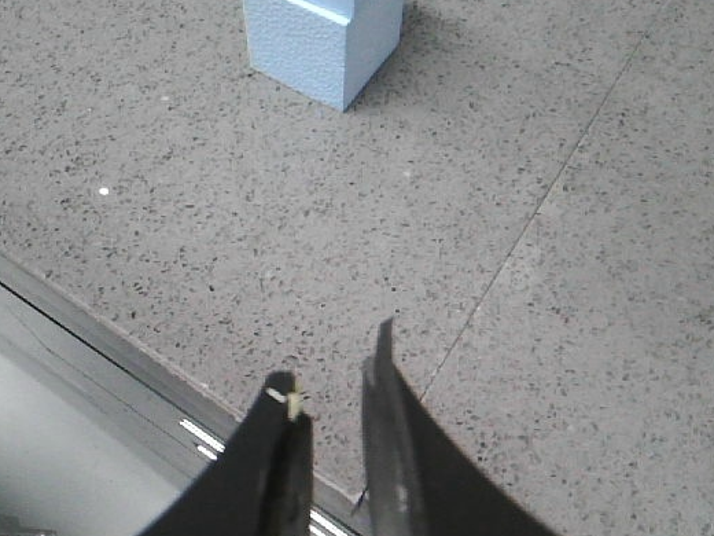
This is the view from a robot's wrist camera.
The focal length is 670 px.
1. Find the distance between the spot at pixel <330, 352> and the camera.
The spot at pixel <330, 352> sits about 289 mm away.
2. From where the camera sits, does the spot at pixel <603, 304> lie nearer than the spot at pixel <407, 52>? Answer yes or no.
Yes.
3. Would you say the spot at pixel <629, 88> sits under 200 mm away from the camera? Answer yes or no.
No.
